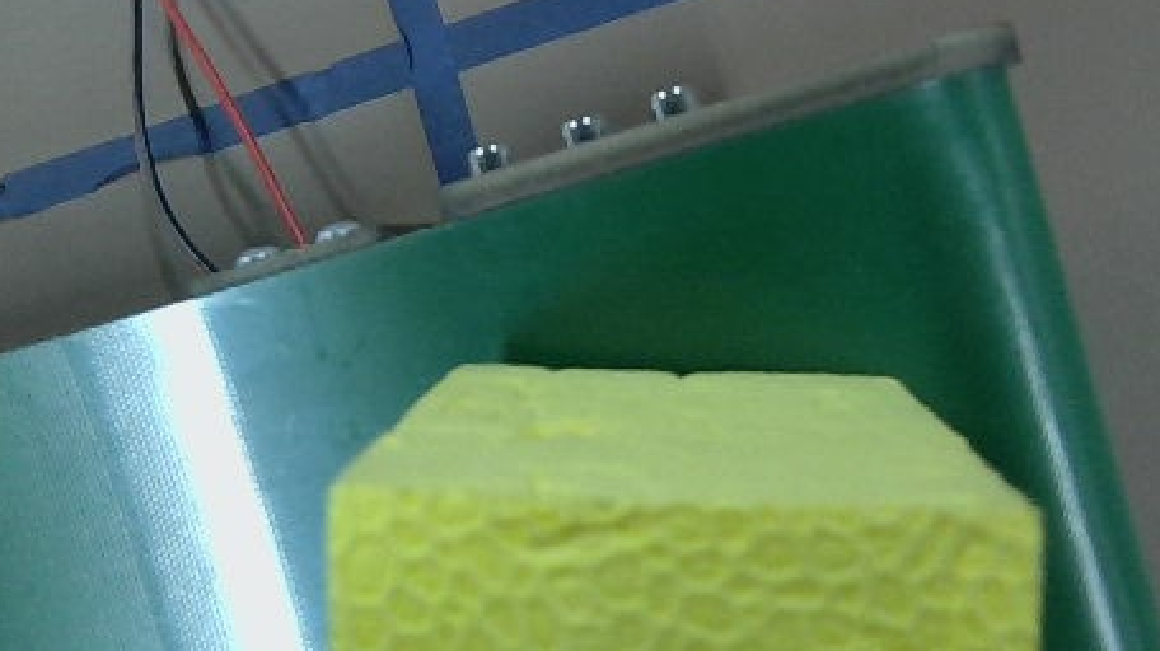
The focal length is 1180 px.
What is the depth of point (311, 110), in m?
0.25
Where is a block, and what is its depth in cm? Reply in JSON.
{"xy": [657, 619], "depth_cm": 11.1}
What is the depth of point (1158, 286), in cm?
21.1
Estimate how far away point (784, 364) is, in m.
0.16
